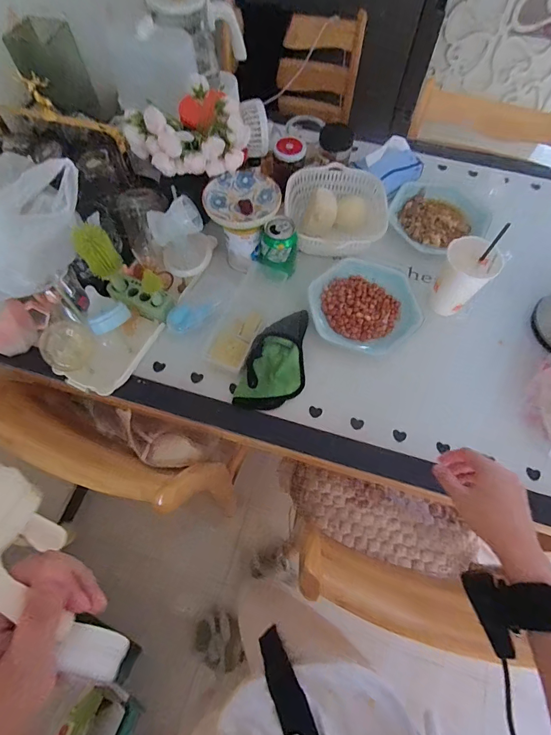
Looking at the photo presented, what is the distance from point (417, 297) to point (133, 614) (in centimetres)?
121.4

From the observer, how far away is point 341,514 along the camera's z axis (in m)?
0.87

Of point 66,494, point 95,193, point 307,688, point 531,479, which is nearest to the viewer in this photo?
point 307,688

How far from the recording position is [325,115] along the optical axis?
4.043ft

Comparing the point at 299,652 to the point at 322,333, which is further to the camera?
the point at 322,333

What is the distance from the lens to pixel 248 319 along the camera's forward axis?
71.0 centimetres

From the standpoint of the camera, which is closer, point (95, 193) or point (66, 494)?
point (95, 193)

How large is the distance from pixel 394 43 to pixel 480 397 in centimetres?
123.0

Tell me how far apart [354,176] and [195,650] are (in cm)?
128.8

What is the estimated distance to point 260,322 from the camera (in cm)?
72.9

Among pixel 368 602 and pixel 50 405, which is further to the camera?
pixel 50 405

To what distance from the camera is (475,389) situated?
670 millimetres

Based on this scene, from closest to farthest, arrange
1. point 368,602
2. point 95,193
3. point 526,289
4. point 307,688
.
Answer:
point 307,688 → point 368,602 → point 95,193 → point 526,289

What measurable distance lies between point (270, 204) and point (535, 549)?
0.60m

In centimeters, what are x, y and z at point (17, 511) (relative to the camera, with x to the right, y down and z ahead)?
(-15.7, 8.7, 23.4)

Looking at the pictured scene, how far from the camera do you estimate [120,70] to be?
2.996 ft

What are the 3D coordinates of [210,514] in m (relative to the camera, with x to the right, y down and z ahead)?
(-0.215, 0.489, 1.283)

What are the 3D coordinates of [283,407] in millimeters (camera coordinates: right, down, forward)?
(13, 66, 631)

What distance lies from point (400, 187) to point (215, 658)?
125.2cm

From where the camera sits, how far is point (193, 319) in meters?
0.65

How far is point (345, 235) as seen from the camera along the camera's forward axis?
2.479ft

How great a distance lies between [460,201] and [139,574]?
1.36 metres

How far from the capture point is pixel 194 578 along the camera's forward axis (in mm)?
1213
